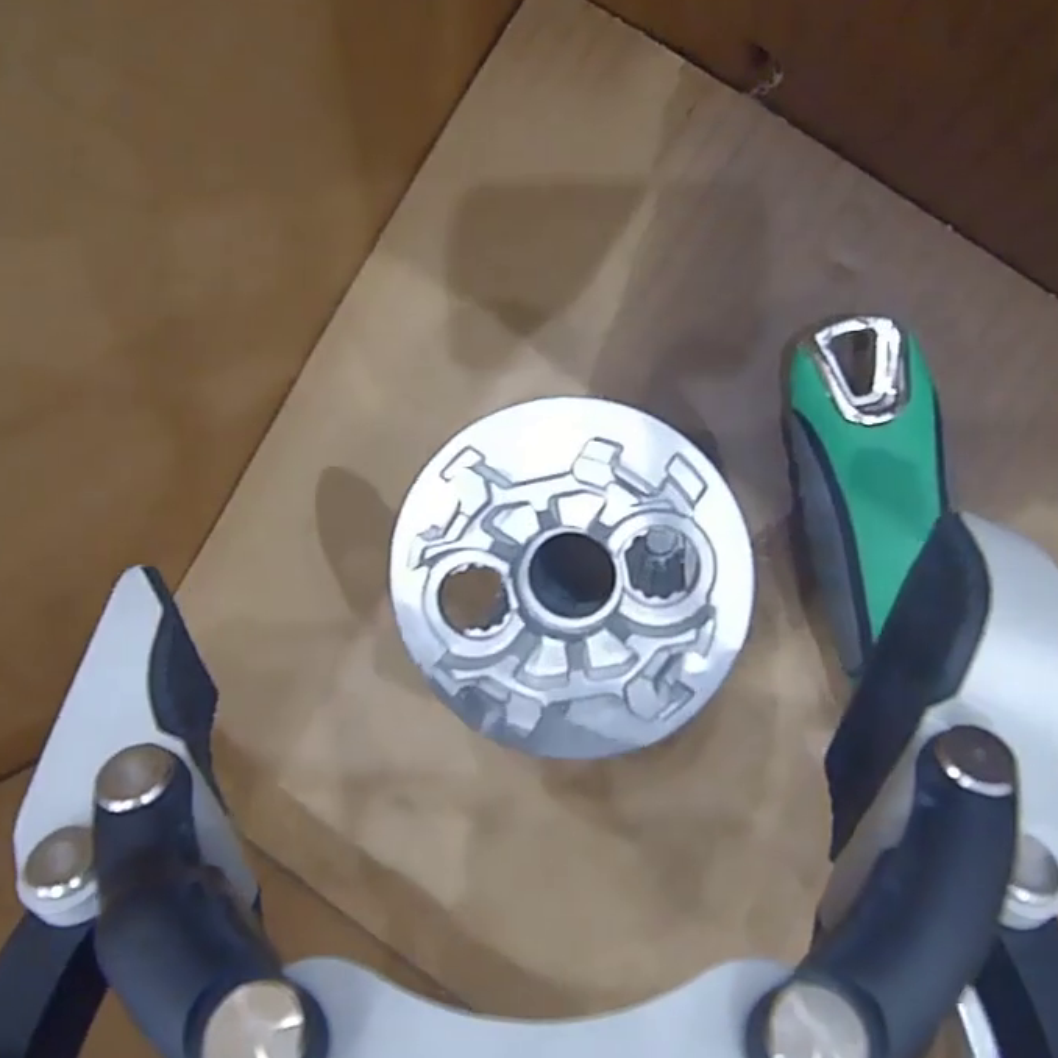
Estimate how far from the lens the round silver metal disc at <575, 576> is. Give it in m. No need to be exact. 0.12
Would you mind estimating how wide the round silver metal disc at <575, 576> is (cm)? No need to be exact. 6
